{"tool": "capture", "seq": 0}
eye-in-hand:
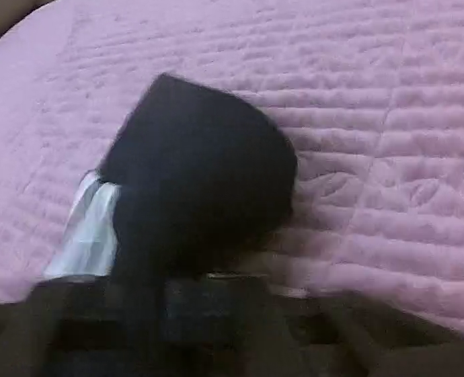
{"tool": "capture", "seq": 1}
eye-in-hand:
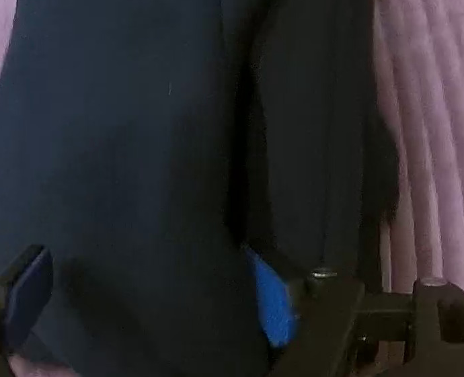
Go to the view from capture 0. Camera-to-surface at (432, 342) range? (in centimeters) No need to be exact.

~8 cm.

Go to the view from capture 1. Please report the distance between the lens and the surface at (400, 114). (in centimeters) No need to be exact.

~19 cm.

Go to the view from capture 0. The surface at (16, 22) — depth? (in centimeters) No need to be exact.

~62 cm.

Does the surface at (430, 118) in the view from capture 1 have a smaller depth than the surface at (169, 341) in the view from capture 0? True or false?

False.

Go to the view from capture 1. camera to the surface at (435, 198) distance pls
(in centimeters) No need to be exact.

~17 cm.

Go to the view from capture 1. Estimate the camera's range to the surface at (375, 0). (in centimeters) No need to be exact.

~21 cm.

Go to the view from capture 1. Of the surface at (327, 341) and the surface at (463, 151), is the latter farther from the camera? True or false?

True.

